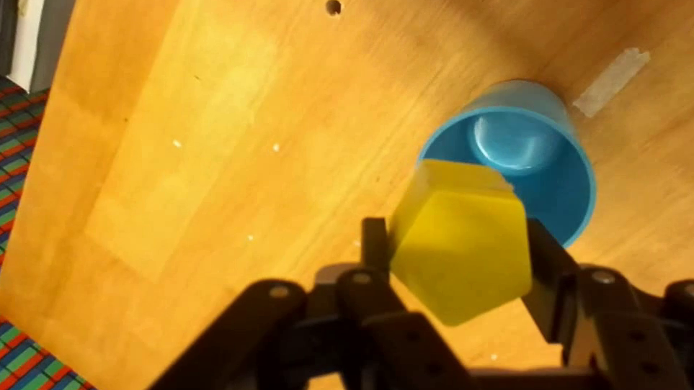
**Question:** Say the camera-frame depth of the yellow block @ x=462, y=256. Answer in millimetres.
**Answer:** 144mm.

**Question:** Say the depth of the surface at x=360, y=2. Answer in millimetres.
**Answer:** 301mm.

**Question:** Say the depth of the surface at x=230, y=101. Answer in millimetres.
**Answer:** 362mm.

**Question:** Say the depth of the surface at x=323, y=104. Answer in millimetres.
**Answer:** 338mm.

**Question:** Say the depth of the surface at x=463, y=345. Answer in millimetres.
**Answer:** 385mm.

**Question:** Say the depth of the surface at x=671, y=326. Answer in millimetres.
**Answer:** 111mm.

